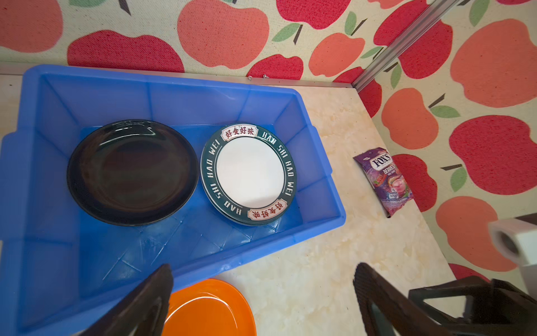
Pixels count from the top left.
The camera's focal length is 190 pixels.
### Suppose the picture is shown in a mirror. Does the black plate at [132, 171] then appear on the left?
No.

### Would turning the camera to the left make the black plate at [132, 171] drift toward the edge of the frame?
No.

